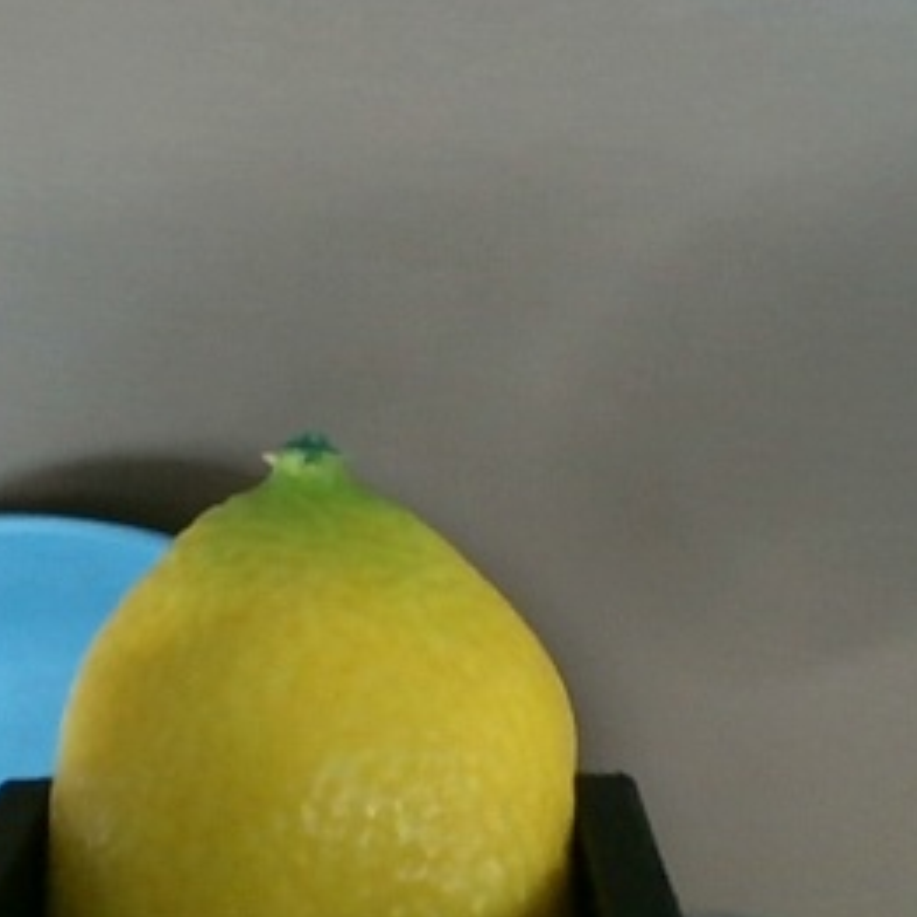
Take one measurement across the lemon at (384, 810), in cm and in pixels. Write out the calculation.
Actual size ≈ 5.3 cm
Edges: (50, 810), (572, 810)
Size in the image = 572 − 50 = 522 px
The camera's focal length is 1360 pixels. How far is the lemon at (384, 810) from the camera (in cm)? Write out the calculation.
Distance = focal length × actual size / size in the image = 1360 × 5.3 / 522 = 13.8 cm
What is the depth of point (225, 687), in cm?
13.3
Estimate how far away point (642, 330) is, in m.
0.258
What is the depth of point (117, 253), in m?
0.266
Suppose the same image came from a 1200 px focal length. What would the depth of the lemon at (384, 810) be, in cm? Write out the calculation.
Distance = focal length × actual size / size in the image = 1200 × 5.3 / 522 = 12.2 cm
